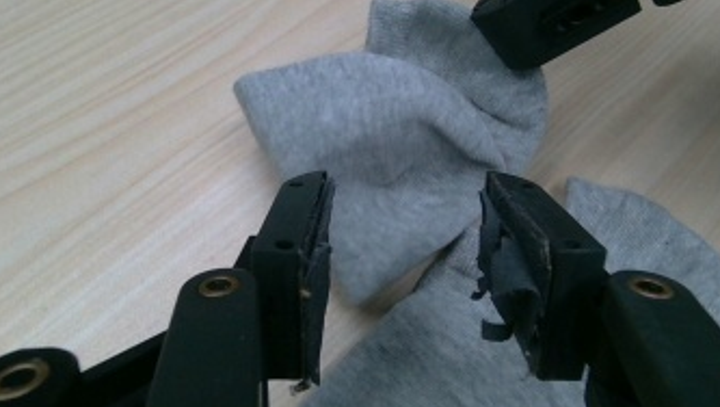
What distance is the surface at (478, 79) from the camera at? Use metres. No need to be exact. about 0.15 m
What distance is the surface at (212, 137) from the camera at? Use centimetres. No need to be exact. about 17 cm
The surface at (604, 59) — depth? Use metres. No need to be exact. about 0.19 m
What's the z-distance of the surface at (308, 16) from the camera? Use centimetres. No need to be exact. about 20 cm
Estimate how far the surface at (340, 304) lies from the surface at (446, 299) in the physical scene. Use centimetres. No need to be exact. about 3 cm
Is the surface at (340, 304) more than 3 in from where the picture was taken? yes
